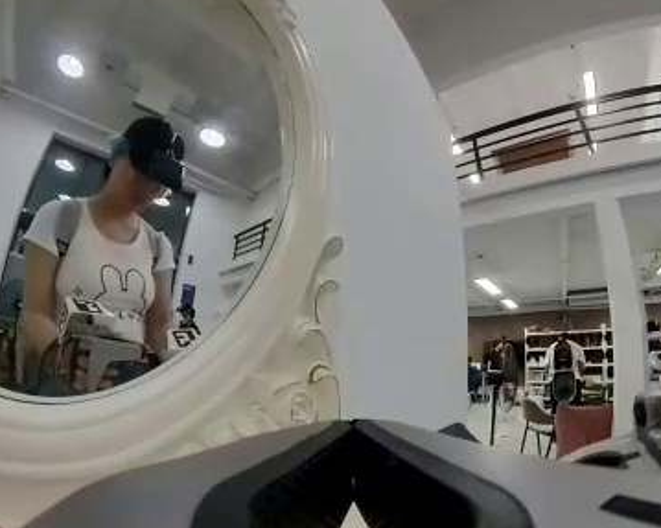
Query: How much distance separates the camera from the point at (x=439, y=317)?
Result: 72.0 cm.
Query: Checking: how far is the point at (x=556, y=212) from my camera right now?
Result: 232.5 cm.
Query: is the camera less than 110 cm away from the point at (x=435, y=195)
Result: Yes.
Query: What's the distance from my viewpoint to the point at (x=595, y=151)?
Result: 199.4 cm.
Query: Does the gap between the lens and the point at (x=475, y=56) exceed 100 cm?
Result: Yes.
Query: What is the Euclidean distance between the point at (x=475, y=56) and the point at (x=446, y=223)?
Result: 432.1 cm.
